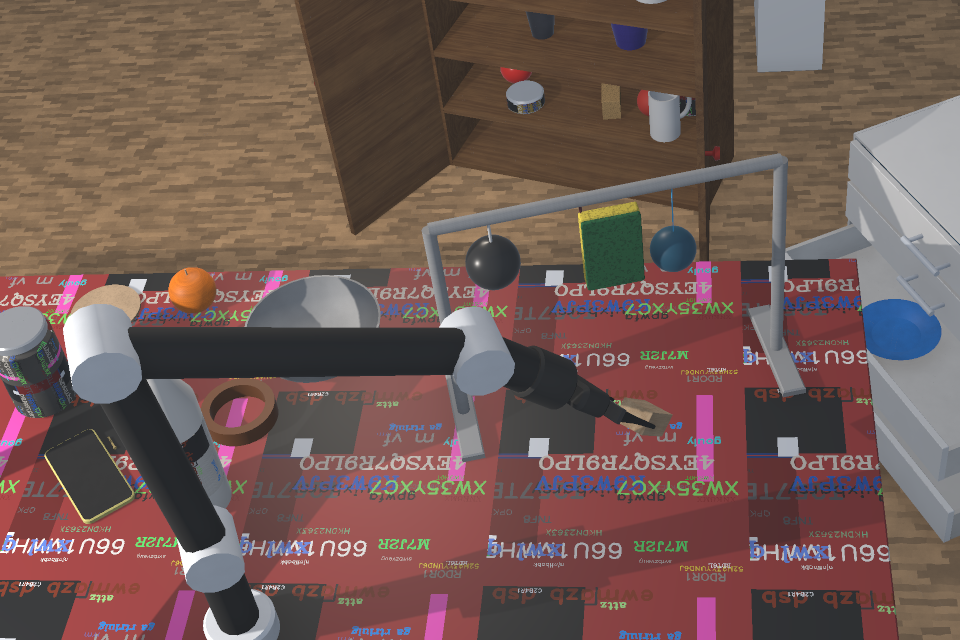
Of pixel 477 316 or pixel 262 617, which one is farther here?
pixel 262 617

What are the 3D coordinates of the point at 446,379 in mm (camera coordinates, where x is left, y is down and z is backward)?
(45, 80, -2015)

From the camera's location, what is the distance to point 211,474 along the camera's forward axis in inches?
73.49

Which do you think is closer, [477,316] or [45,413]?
[477,316]

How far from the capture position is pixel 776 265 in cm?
186.8

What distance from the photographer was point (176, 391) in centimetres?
177.5

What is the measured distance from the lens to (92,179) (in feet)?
11.904

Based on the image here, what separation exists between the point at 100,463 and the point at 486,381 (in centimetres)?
66.2

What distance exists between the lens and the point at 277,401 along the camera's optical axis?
2039mm

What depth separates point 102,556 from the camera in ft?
6.189

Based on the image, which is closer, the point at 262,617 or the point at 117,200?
the point at 262,617

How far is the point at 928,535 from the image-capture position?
2614 millimetres

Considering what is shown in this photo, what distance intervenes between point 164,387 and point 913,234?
139.0 centimetres

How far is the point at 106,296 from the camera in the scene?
222.7 cm

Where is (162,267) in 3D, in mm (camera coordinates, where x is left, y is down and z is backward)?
(714, -118, -3367)

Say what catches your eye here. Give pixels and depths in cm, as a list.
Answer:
- sponge (612,245): 177.9 cm
- phone (89,476): 197.3 cm

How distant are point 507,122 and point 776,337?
1483mm

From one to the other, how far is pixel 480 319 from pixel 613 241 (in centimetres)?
25.8
